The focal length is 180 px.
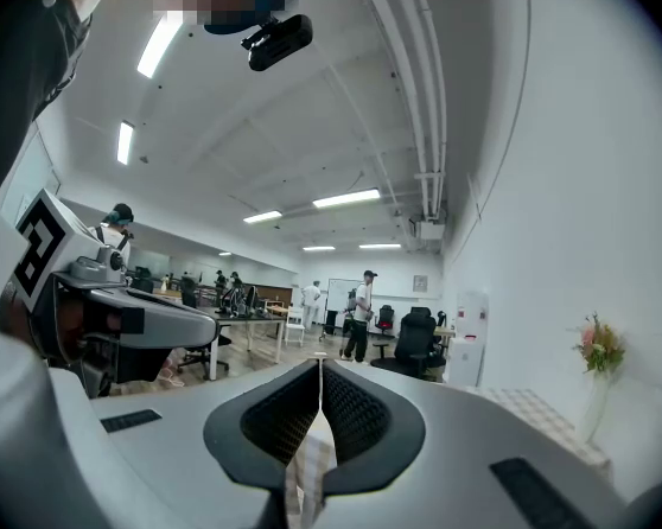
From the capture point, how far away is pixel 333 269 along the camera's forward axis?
17.885 ft

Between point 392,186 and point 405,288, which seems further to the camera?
point 405,288

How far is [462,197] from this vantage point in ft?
7.38

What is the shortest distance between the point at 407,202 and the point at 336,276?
9.626 ft

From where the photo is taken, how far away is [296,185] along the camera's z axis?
3819 mm

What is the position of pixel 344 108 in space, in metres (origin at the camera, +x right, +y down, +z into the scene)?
(0.201, -2.182, 2.054)

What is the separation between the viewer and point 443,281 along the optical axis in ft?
15.28

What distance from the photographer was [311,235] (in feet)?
18.49

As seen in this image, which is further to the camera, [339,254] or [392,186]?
[339,254]

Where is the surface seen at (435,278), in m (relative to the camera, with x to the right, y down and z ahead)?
(3.104, 0.390, 4.865)

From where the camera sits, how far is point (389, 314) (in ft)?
16.85

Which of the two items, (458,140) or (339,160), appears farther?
(339,160)

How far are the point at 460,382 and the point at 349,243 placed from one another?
4602mm

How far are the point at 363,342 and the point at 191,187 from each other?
5703mm

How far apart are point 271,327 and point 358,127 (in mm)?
5102

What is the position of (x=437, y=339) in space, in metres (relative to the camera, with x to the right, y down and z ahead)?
(2.360, 1.653, 3.460)

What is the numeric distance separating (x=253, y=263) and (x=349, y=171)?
3858 millimetres

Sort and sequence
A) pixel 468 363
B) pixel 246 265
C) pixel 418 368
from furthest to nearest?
pixel 246 265, pixel 418 368, pixel 468 363

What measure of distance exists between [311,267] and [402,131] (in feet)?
13.76

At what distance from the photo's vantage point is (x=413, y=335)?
2004 millimetres

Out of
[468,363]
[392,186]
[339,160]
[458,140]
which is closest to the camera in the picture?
[468,363]

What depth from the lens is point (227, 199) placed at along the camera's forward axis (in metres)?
4.57

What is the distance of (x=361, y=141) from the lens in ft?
8.34
